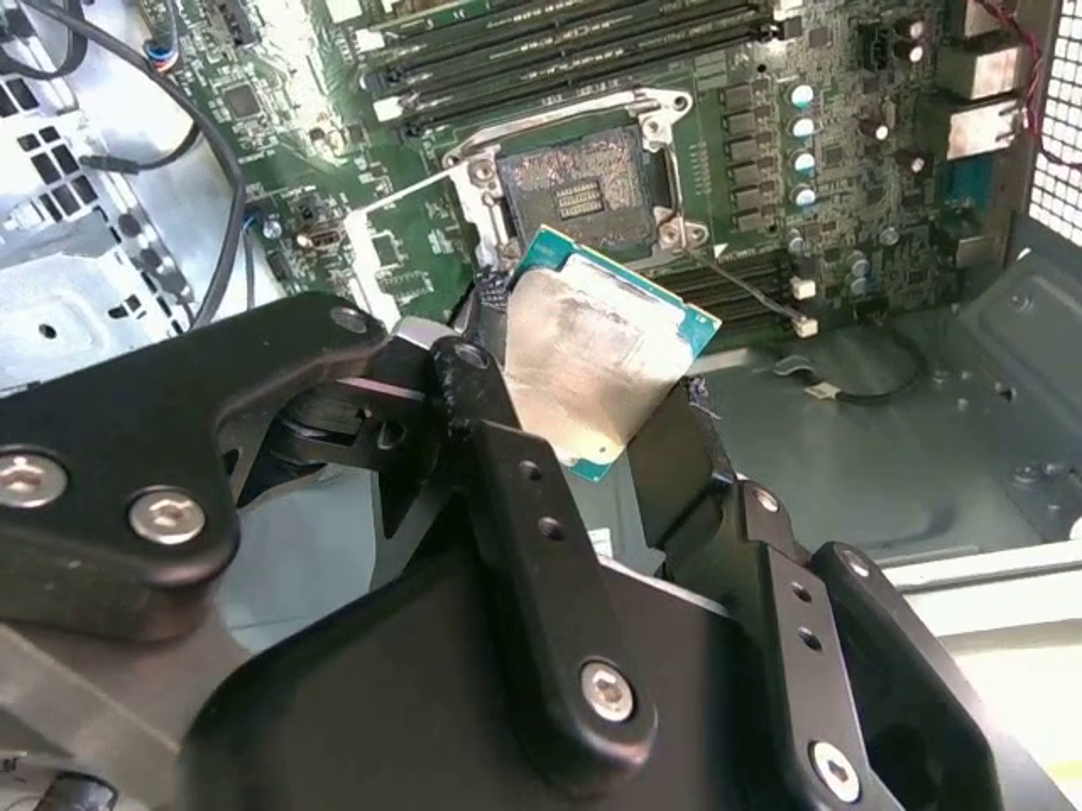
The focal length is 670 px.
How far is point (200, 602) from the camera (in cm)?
6.0
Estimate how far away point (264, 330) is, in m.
0.091
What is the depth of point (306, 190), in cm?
28.6
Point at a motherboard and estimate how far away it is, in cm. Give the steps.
Position in the image: (765, 142)
Edge pixels: (245, 173), (989, 173)
Span in the image = 989 - 245 = 744 px
Physical span: about 30.4 cm
Depth = focal length * physical span / span in the image = 670 * 30.4 / 744 = 27.4 cm
